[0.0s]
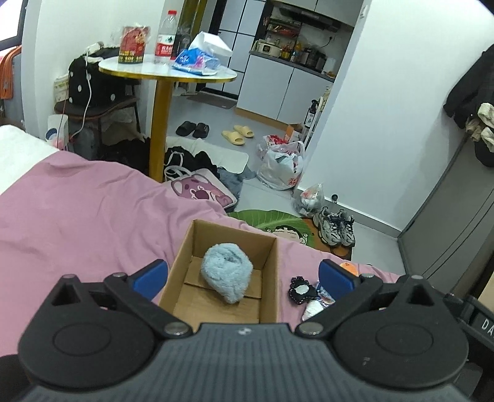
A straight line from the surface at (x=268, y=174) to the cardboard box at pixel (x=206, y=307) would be one hundred eighteen centimetres long.
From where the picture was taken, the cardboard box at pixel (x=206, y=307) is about thirty-six centimetres away.
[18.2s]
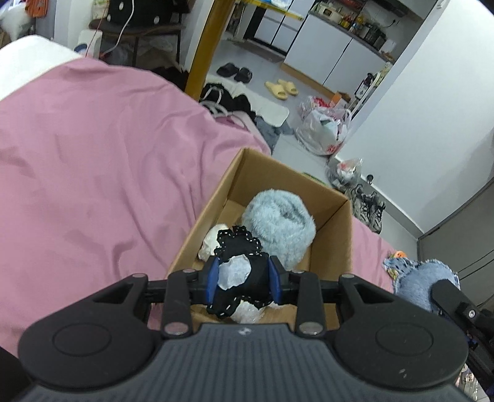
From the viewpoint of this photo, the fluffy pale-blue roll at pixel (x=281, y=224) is twenty-five centimetres away.
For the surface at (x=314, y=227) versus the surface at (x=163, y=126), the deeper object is the surface at (x=163, y=126).
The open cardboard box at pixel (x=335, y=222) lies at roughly twenty-eight centimetres from the camera.
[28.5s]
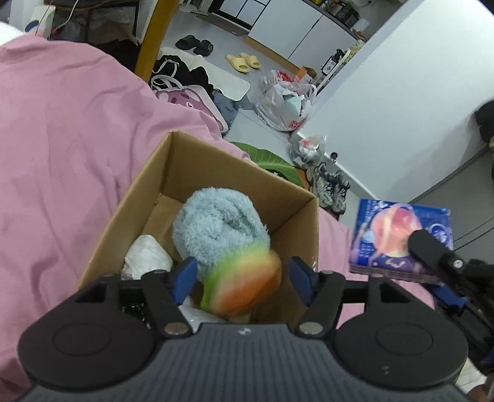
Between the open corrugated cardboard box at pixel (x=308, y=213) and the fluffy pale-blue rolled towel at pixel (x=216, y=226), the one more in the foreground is the fluffy pale-blue rolled towel.
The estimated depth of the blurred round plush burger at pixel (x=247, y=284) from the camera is thirteen centimetres.
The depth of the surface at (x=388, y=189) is one hundred twenty-eight centimetres.
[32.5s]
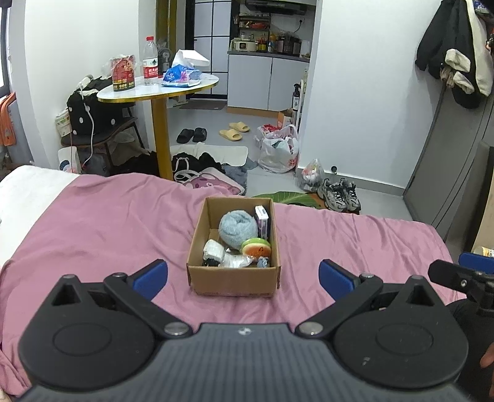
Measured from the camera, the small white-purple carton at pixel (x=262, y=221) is forty-eight centimetres away.
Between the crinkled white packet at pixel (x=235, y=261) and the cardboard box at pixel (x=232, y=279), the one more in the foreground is the cardboard box.
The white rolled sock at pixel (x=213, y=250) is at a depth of forty-seven centimetres.
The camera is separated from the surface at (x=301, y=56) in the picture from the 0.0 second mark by two hundred ten centimetres.
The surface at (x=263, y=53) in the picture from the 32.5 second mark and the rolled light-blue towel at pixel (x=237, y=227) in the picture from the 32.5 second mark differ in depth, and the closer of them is the rolled light-blue towel at pixel (x=237, y=227) in the picture from the 32.5 second mark.
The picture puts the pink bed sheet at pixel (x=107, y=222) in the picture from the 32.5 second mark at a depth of fifty-four centimetres.
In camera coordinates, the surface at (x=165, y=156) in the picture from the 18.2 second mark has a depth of thirty-three centimetres.
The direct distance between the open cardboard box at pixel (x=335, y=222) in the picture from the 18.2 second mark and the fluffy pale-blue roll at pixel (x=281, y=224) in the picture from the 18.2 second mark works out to eight centimetres.
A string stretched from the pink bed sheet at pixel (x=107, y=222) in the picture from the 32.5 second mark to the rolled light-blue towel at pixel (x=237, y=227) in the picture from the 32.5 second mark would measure thirty-six centimetres.
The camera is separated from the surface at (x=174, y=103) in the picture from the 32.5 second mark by two hundred seventy-eight centimetres.
